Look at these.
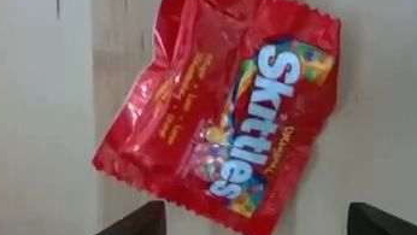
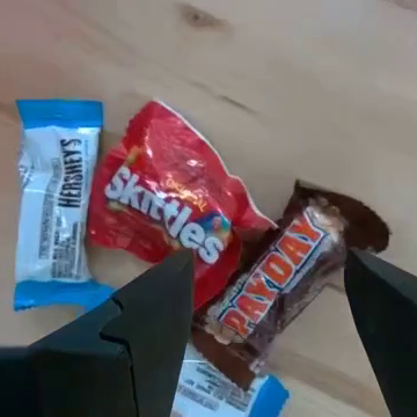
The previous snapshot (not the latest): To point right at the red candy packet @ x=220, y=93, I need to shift 0.4 inches to the left and 1.2 inches up.
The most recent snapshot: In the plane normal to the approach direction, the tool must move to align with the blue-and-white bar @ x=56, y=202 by 3.5 inches to the left and 0.1 inches up.
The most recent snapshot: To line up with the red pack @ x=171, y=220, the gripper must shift left.
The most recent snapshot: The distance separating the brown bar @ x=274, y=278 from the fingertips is 1.5 inches.
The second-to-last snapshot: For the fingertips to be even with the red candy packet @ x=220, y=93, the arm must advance 1.1 inches.
